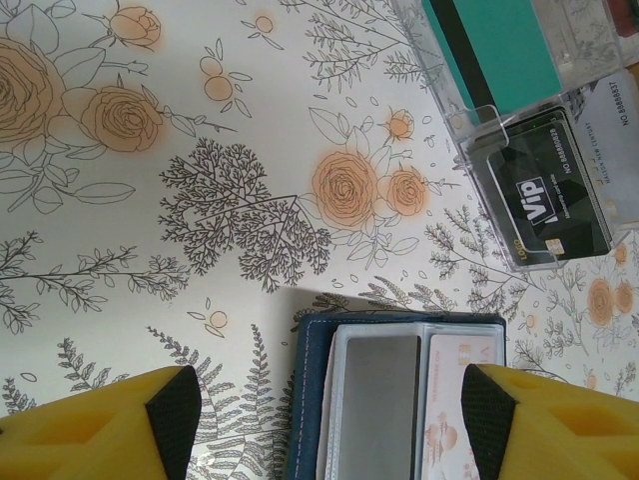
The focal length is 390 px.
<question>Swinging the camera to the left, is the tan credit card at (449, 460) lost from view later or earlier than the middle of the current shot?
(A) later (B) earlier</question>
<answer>(B)</answer>
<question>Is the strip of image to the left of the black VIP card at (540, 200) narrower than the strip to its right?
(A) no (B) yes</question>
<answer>(A)</answer>
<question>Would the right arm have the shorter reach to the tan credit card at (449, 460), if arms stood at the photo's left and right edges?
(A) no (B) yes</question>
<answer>(B)</answer>
